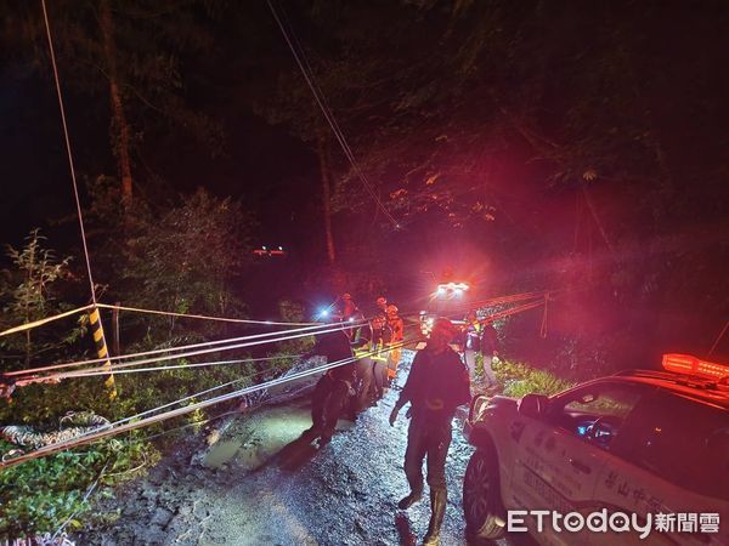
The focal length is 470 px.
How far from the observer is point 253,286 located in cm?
1881

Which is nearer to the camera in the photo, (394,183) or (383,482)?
(383,482)

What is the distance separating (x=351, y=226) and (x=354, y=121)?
12754mm

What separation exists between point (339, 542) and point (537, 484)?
1.73m

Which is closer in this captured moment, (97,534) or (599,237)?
(97,534)

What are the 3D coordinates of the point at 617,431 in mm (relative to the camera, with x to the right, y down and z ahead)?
(1690, 1058, 3154)

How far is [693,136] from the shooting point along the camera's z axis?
5.40 metres

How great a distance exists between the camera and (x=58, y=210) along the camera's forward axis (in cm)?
1695

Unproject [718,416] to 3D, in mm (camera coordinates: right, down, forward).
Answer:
(2018, 820, 2693)

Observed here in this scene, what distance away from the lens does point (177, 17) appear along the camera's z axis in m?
10.1

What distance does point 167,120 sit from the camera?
12.1m

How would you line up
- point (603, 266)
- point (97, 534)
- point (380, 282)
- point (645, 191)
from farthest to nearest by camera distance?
1. point (380, 282)
2. point (603, 266)
3. point (645, 191)
4. point (97, 534)

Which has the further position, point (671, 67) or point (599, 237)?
point (599, 237)

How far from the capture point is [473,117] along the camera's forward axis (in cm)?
864

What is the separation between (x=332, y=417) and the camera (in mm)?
6234

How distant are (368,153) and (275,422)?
242 inches

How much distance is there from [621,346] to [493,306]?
11.7 feet

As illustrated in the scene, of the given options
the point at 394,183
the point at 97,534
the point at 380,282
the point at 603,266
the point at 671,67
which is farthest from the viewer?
the point at 380,282

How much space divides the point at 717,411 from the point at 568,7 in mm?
4776

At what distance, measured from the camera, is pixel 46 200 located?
17.2m

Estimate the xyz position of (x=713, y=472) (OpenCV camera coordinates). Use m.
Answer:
(1.88, 1.07, 2.54)

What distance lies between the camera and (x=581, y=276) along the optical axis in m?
9.20

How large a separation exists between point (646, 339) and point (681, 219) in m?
2.22
